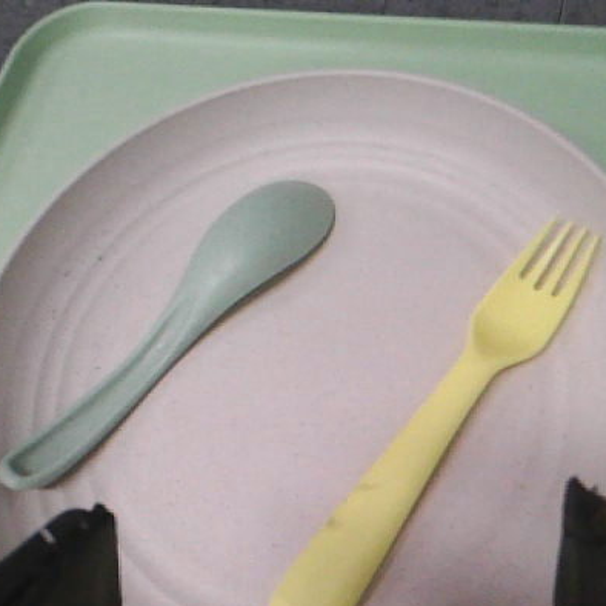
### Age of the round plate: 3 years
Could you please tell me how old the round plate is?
The round plate is 3 years old.

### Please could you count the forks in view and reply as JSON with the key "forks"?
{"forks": 1}

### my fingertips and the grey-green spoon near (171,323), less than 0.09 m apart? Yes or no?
no

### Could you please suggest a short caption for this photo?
Cutlery resting on a plate

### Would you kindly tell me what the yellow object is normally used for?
Picking up food to eat

